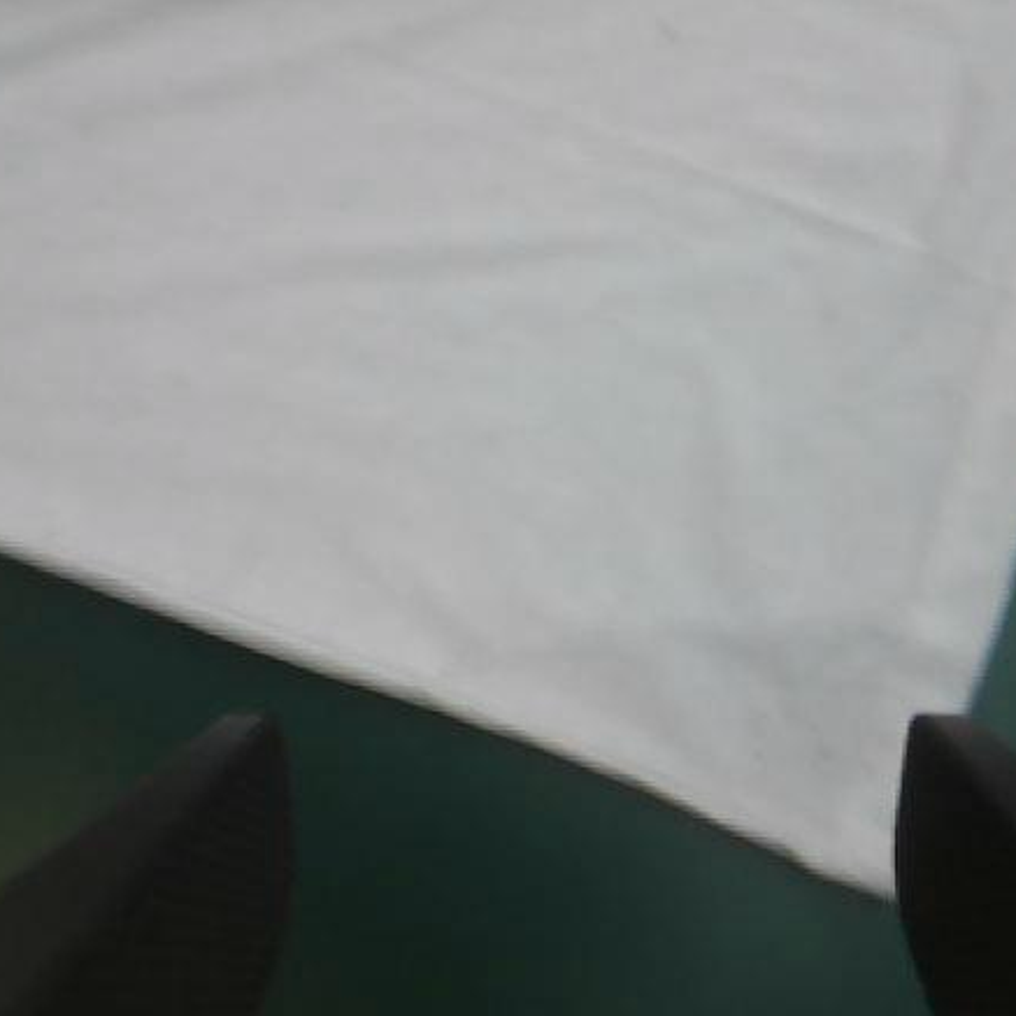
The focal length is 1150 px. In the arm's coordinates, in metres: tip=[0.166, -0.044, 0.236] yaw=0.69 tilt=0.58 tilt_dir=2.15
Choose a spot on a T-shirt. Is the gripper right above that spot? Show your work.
T-shirt: at (554, 366)
Spot straight below the gripper: (556, 769)
Offset right in the image ≈ 0.002 m
Offset up in the image ≈ 0.100 m
Image right, in the arm's axes = (cos(yaw), sin(yaw)) = (cos(0.69), sin(0.69)) = (0.771, 0.637)
Image up, in the arm's axes = (-sin(yaw), cos(yaw)) = (-0.637, 0.771)
Move = offset right · image right + offset up · image up = 0.002 · (0.771, 0.637) + 0.100 · (-0.637, 0.771) = (-0.062, 0.078) m
Target = tip + move = (0.166, -0.044) + (-0.062, 0.078) = (0.104, 0.034) m
Length of the move = √((-0.062)² + 0.078²) = 0.100 m
Lined up (within 0.02 m)? 0.100 ≥ 0.02, so no
